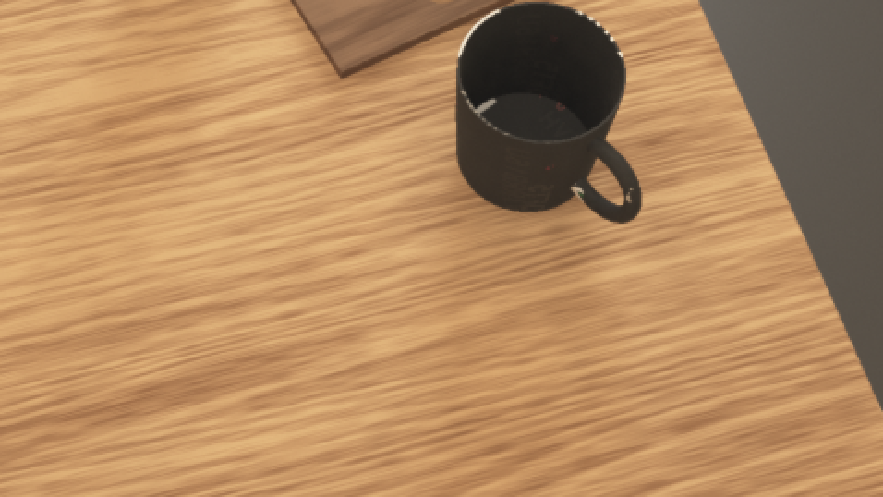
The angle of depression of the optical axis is 62 degrees.
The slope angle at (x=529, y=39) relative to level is 86 degrees.
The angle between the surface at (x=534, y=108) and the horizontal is 0 degrees.
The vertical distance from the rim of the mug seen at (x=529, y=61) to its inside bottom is 8 centimeters.
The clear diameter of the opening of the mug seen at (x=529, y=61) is 9 centimeters.
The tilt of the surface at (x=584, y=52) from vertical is 4 degrees.
